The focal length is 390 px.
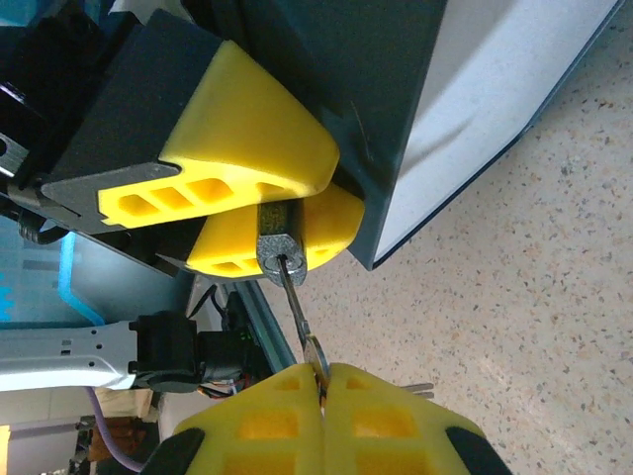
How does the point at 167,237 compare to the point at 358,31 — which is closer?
the point at 358,31

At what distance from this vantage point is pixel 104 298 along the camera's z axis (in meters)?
0.748

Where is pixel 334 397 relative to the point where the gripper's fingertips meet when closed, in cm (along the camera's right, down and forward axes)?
(0.2, -0.5, -2.0)

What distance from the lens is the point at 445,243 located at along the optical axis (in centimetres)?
26.4

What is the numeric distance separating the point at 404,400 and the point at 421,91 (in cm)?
5.9

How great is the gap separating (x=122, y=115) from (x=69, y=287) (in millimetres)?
747

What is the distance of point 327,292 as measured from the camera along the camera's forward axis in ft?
1.250

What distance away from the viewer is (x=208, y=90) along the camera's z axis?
0.289ft

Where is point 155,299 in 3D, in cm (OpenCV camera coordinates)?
(-33.7, 12.0, 80.3)

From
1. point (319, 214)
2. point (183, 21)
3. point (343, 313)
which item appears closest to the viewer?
point (183, 21)

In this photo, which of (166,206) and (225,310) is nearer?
(166,206)

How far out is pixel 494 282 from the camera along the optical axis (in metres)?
0.230

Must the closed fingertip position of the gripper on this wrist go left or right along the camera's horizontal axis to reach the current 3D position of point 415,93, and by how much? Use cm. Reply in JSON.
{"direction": "right", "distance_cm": 1.8}

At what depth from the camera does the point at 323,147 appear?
0.321 ft

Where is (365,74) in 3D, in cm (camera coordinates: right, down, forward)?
(1.0, -3.7, 8.5)

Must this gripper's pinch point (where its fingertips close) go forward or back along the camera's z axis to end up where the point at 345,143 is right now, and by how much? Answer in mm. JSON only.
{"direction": "forward", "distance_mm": 20}

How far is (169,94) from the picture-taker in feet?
0.296

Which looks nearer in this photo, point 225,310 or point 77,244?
point 225,310

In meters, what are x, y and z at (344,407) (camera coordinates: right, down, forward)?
(0.005, 0.030, 0.070)

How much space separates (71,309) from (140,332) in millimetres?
395

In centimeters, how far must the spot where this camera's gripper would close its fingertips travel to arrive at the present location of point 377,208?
6.0

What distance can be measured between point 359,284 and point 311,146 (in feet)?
0.832

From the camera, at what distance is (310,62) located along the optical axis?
0.319ft

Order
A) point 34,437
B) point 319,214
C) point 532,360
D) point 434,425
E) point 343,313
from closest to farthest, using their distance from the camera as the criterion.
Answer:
point 434,425, point 319,214, point 532,360, point 343,313, point 34,437

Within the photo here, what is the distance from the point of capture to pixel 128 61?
0.100 meters

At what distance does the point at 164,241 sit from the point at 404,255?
197 mm

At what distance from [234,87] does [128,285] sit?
0.766 m
